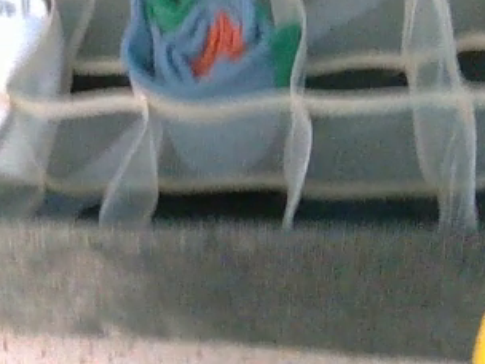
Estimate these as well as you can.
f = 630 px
> distance from camera to the fabric organizer at column 166, row 286 (mm)? Use a full sentence.
From the viewpoint of this photo, the fabric organizer at column 166, row 286 is 226 mm away.
> For this image, determine the depth of the spot at column 284, row 254. Measure in mm. Use a full sentence.
The depth of the spot at column 284, row 254 is 203 mm.
> What's the camera's distance to the spot at column 343, row 214 (mm)? Use a full sentence.
The camera's distance to the spot at column 343, row 214 comes out to 310 mm.
